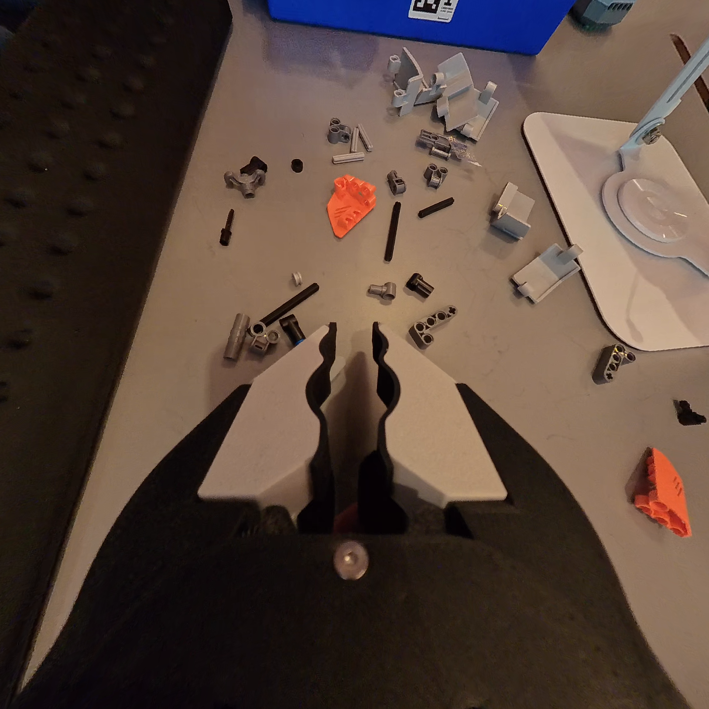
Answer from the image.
How far is the surface at (685, 521) from where the picture was taken?
5.9 in
Compare the surface at (136, 213) with the surface at (235, 405): which one is closer to the camera?
the surface at (235, 405)
How far away does the surface at (419, 129) sit from the point where this was shot?
9.2 in
In this picture, how far from the camera is the surface at (468, 103)?
9.3 in
The surface at (326, 587) — depth?
1.8 in
Along the viewing direction, how far away is the surface at (471, 223)?
8.4 in
Length of the straight line joining the surface at (468, 103) and the surface at (419, 129)?
1.7 in
